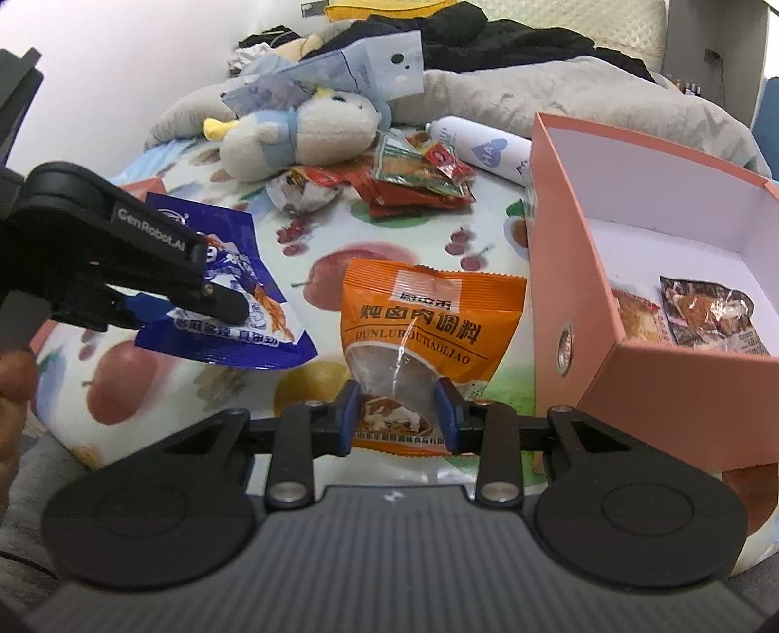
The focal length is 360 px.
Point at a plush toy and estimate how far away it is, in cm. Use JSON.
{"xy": [334, 126], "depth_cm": 42.0}
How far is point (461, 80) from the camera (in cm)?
51.7
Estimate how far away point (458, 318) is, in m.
0.153
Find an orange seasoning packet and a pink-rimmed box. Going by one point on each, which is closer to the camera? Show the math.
Orange seasoning packet: at (415, 326), depth ≈ 15.3 cm
Pink-rimmed box: at (631, 207), depth ≈ 34.1 cm
Depths: 15.3 < 34.1
Answer: orange seasoning packet
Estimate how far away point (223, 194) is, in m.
0.452
